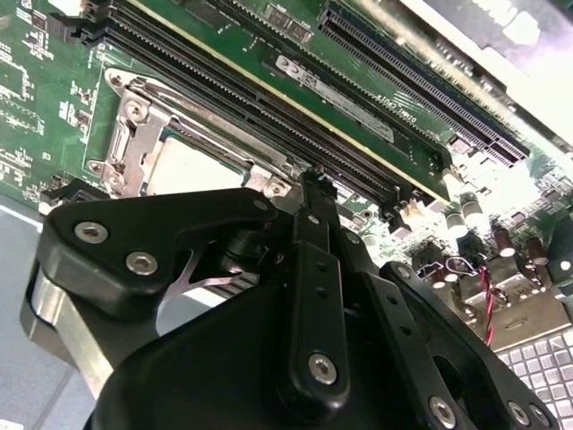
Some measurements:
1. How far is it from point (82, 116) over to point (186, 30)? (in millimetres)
91mm
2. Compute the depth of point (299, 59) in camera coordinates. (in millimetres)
122mm
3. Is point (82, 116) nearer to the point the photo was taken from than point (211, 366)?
No
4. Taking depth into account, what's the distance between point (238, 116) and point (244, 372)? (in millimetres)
105mm
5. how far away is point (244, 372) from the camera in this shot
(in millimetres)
64mm
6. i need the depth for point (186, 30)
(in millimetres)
97mm
